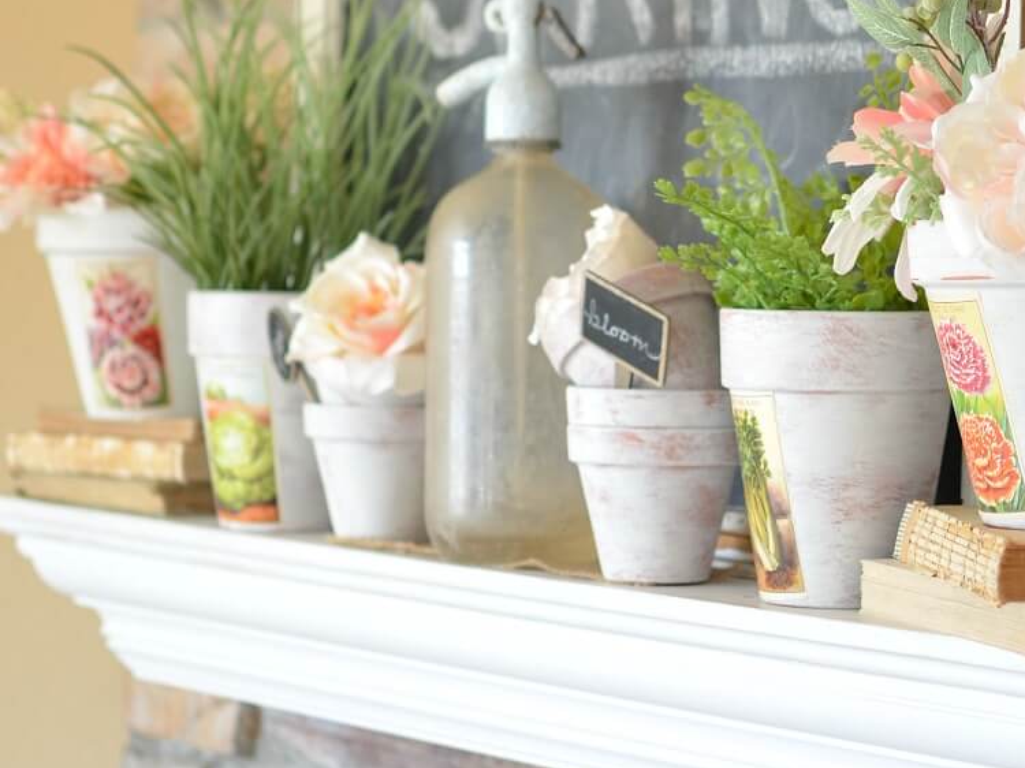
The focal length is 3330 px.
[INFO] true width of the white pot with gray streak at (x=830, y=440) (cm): 10
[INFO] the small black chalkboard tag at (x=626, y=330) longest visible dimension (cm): 6
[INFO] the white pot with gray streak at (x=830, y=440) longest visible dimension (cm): 14
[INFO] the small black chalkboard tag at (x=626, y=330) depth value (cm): 167
